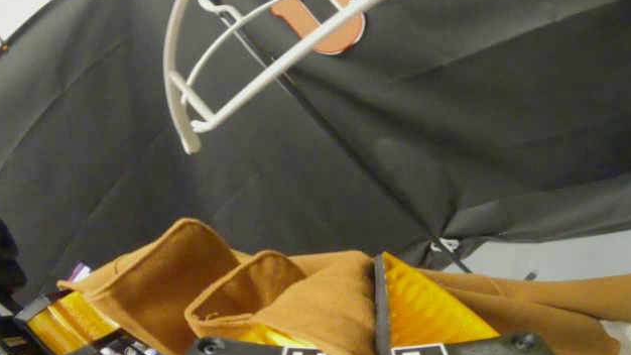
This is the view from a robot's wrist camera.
what depth is the point at (478, 99) at Roughly 30.6 inches from the viewpoint.
The point at (177, 57) is how far from the camera? I'd say 38.8 inches.
What's the range from the camera to the point at (398, 125)? The depth is 39.5 inches.
Farther one, the point at (89, 103) or the point at (538, 81)? The point at (89, 103), it's more distant.
what depth is the point at (475, 69) at Estimated at 27.8 inches.
How far does the point at (292, 172) lie from the point of view of this shot? Depth: 47.2 inches.
